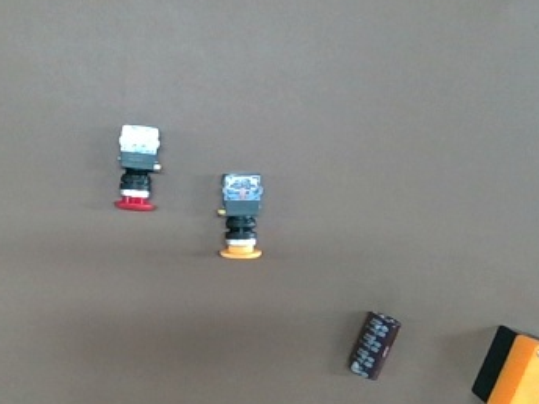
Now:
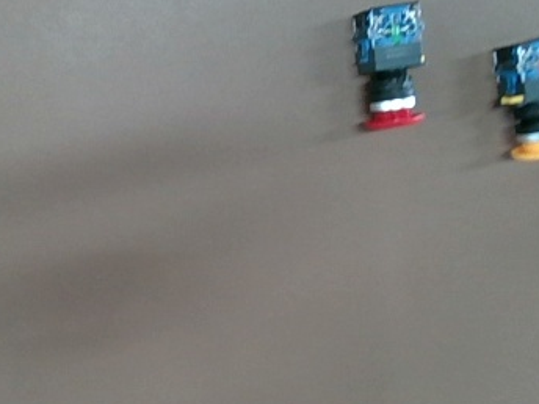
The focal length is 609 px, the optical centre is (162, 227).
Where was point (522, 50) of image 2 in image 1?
[229, 178]
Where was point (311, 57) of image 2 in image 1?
[90, 147]
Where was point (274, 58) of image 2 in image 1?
[65, 142]
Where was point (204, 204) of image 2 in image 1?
out of view
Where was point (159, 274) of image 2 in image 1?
out of view
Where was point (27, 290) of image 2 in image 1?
out of view
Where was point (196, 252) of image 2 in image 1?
out of view
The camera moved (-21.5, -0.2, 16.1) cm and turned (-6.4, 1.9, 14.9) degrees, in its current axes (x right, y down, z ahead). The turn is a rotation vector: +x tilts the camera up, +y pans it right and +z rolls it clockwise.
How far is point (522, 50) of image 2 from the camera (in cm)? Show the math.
Match in image 1: (229, 178)
Lens distortion: small
Without the rotation = (229, 178) rotated by (6.4, -1.9, -14.9) degrees = (186, 96)
Disparity in x = 186 - 522 = -336 px
Pixels from centre = 186 - 162 = 24 px
Depth = (focal length * move right - pixels from centre * move ahead) / disparity = (609 * (-21.5) - 24 * 16.1) / (-336) = (-13093.5 - 386.4) / (-336) = -13479.9 / (-336) = 40.1 cm
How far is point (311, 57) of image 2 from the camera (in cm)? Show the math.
Match in image 1: (90, 147)
Lens distortion: small
Without the rotation = (90, 147) rotated by (6.4, -1.9, -14.9) degrees = (40, 101)
Disparity in x = 40 - 311 = -271 px
Pixels from centre = 40 - 162 = -122 px
Depth = (focal length * move right - pixels from centre * move ahead) / disparity = (609 * (-21.5) - (-122) * 16.1) / (-271) = (-13093.5 - (-1964.2)) / (-271) = -11129.3 / (-271) = 41.1 cm
